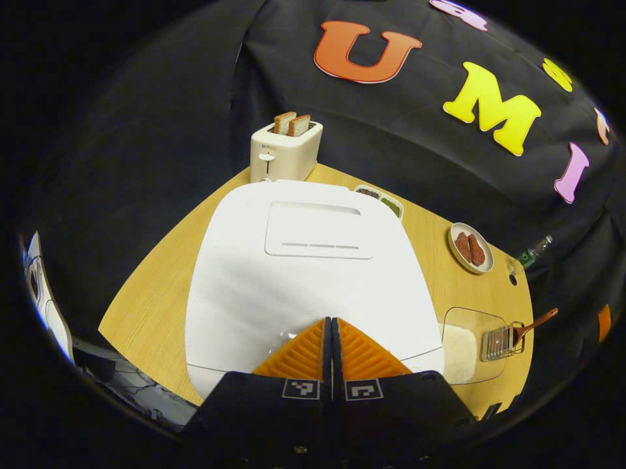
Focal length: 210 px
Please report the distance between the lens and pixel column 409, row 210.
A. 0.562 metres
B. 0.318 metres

A

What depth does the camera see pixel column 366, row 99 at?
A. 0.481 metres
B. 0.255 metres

A

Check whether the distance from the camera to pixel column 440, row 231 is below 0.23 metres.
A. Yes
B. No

B

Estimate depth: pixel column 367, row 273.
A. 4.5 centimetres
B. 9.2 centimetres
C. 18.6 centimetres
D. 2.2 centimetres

C

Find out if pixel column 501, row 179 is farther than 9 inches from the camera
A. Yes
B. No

A

